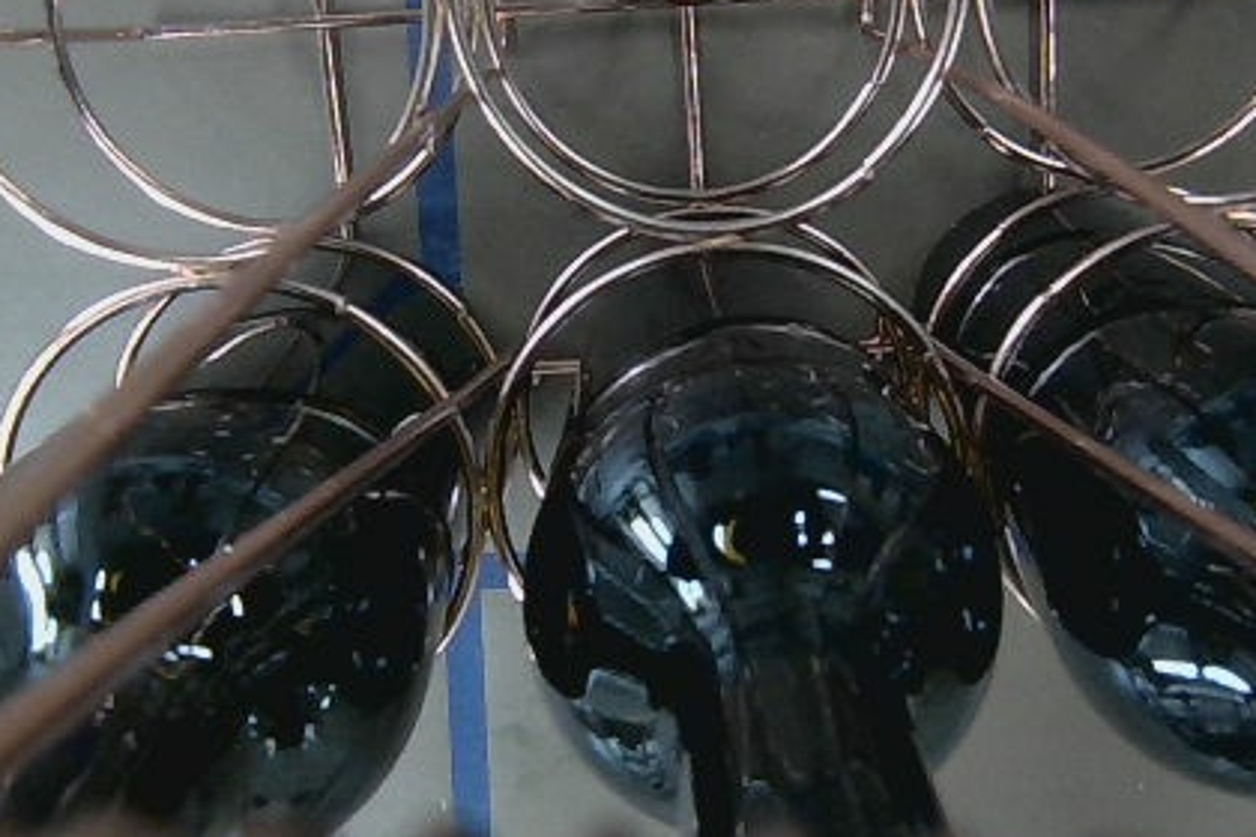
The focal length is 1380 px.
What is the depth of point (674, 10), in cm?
33.4
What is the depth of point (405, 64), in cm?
33.5
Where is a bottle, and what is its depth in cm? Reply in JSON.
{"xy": [764, 569], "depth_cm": 17.5}
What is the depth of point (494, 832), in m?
0.38
